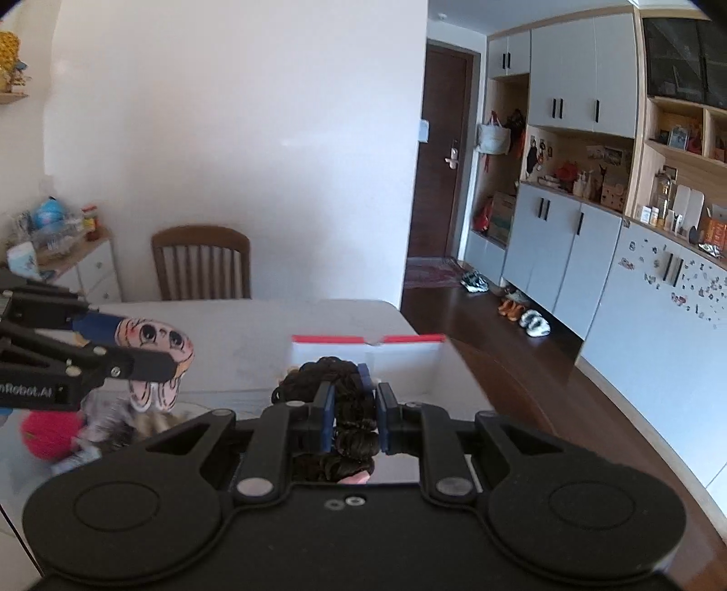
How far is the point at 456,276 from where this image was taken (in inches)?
118.39

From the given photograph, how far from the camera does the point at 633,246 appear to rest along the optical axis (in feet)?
4.39

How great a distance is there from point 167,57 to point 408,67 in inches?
37.36

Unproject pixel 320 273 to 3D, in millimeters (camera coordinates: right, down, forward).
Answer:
(-157, -160, 1430)

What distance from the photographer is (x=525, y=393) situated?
45.2 cm

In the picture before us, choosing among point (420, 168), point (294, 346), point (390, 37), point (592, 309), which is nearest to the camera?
point (294, 346)

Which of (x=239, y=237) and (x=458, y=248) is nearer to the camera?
(x=239, y=237)

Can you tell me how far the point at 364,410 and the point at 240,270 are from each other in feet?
3.76

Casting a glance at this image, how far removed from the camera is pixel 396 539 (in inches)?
1.75

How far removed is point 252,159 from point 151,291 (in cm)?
71.5

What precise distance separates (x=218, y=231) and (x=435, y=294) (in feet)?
6.33

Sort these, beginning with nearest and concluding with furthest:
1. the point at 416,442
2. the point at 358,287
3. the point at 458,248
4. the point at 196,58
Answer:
1. the point at 416,442
2. the point at 196,58
3. the point at 358,287
4. the point at 458,248

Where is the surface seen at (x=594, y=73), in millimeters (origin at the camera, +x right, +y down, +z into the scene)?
(1432, -1437, 1267)

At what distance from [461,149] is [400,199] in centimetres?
196.9

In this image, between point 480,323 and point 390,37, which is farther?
point 480,323

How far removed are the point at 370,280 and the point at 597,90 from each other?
5.976ft

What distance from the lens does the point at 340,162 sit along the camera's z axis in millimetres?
1223

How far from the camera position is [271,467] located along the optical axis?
0.209 ft

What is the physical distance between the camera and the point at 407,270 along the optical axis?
3003mm

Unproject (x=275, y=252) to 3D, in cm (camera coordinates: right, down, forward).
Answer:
(-33.5, -24.1, 134.0)

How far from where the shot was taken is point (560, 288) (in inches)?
77.13

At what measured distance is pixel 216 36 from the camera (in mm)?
859

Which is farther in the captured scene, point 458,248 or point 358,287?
point 458,248
